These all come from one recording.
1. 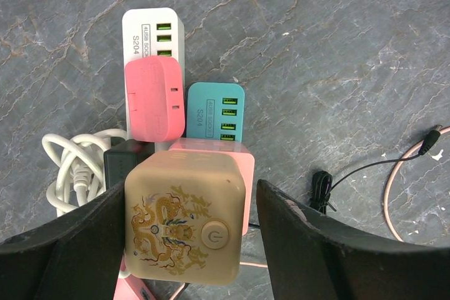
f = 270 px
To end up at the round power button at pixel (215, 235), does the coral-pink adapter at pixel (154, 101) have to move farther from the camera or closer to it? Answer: Closer.
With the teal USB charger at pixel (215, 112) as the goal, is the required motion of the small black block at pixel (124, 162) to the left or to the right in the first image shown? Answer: Right.
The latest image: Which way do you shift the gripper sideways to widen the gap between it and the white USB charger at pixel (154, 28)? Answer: Right.
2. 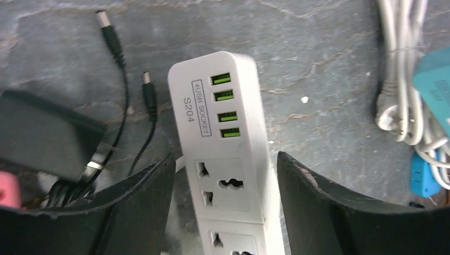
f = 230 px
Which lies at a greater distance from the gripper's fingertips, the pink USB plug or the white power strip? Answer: The pink USB plug.
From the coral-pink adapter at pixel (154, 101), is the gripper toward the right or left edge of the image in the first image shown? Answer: Right.
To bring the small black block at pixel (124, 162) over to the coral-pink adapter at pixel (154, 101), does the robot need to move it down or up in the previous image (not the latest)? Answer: Up.
